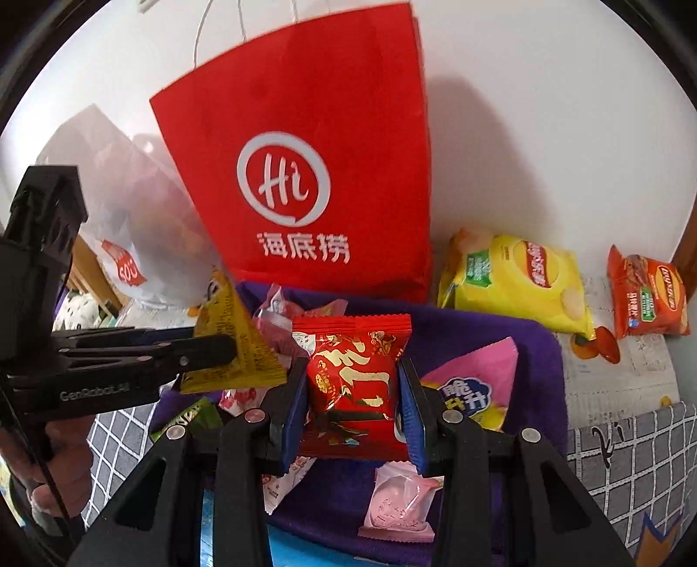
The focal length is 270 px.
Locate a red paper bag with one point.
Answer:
[313,144]

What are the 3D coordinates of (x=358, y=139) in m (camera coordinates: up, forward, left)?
(0.099, 0.150, -0.003)

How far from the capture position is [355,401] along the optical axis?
0.096 meters

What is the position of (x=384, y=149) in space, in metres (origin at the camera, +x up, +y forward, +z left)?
(0.092, 0.150, -0.019)

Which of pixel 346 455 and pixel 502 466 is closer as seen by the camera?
pixel 502 466

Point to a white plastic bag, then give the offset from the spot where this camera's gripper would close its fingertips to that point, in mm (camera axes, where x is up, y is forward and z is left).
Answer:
[130,218], offset (124, 83, 248)

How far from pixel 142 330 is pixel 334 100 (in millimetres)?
197

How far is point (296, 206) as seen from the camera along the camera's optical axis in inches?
8.11

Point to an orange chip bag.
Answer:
(649, 296)

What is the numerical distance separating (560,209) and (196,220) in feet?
1.461

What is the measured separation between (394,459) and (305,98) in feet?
0.661

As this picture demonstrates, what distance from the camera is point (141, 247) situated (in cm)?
23.7

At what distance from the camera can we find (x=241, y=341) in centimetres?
16.2

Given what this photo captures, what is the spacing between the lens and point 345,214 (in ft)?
0.652

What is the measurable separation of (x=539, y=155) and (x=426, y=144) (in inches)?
7.15

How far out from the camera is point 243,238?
0.253 m

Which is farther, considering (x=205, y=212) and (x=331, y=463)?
(x=205, y=212)

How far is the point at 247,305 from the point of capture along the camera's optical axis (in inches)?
11.35

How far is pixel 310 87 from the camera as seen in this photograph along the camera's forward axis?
0.127 m

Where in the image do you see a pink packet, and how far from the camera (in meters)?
[400,502], 0.134 meters

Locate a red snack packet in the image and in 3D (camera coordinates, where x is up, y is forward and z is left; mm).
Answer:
[355, 384], at (-33, 99, -1)

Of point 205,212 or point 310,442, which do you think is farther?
point 205,212

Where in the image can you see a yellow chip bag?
(513, 278)
